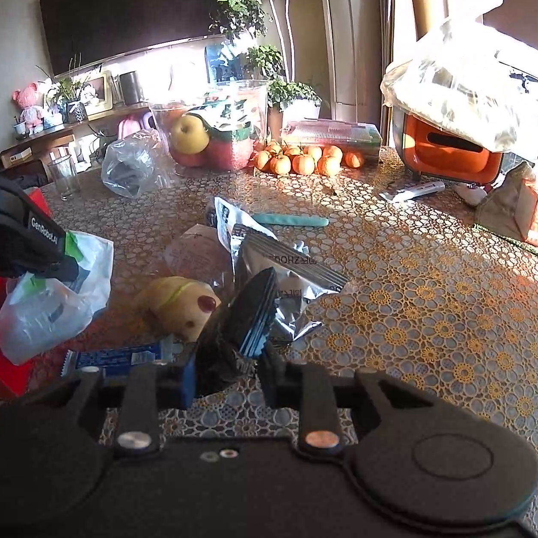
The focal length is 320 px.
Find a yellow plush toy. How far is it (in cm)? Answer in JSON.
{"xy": [180, 303], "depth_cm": 22.4}
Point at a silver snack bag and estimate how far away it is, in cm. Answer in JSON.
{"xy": [304, 280], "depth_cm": 23.1}
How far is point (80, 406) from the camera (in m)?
0.067
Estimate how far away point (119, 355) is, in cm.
23.2
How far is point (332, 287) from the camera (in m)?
0.234
